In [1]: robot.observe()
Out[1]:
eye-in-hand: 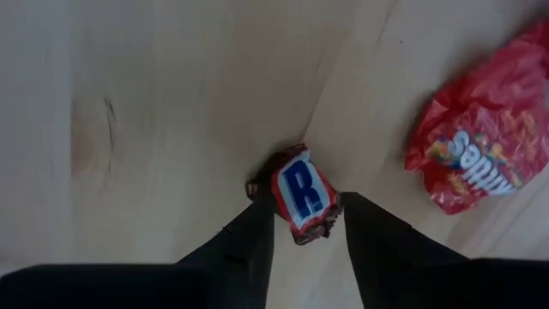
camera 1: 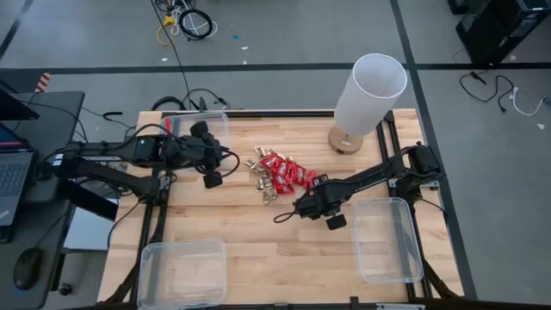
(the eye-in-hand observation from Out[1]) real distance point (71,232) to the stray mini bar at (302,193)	11.1 cm
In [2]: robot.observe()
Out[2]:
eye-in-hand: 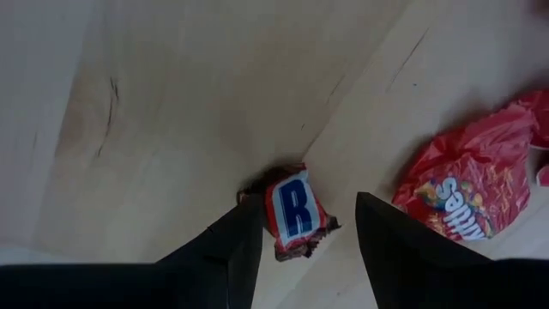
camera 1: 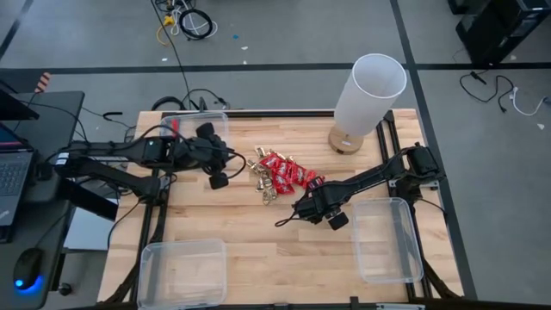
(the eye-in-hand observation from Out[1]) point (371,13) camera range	10.6 cm
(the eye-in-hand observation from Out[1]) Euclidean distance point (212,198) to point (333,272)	9.6 cm
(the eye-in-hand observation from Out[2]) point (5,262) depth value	13.1 cm
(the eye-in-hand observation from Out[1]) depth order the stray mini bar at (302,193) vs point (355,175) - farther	point (355,175)
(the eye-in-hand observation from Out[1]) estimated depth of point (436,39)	11.5 cm
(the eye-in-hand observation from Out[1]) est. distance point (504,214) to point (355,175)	11.6 cm
